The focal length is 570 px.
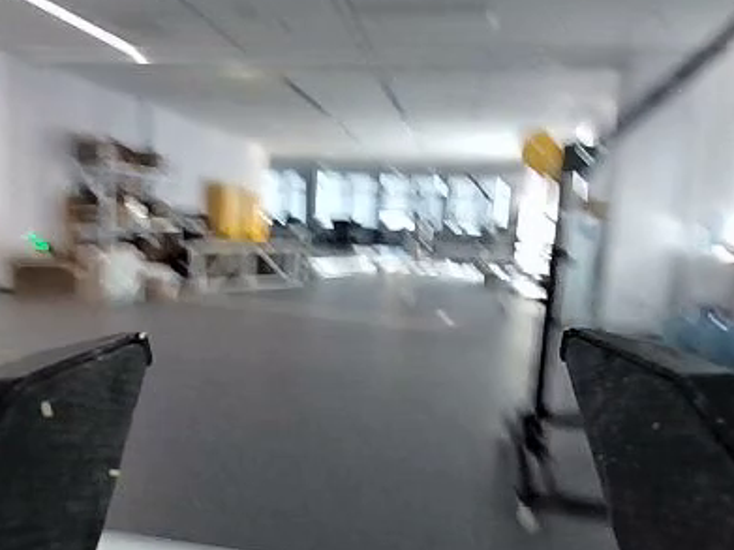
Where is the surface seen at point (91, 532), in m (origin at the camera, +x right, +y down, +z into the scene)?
(-0.039, 0.037, 0.077)

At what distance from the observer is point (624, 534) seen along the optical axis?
0.266 feet

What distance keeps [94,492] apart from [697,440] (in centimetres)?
7.9

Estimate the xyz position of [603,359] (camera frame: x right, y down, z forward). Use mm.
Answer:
(37, 13, 91)

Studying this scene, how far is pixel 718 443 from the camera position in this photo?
6.4cm

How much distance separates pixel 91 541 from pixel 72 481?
1.1cm

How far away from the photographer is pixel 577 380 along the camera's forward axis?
10.0 centimetres

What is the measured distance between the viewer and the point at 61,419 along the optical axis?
0.234 feet

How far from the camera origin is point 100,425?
8.1 centimetres

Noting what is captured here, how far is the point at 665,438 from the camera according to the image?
74mm

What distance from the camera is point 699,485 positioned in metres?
0.07

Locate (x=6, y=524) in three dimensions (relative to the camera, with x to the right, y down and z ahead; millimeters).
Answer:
(-41, 28, 60)

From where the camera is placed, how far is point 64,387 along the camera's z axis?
0.238ft

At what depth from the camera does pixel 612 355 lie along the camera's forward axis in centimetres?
8.8
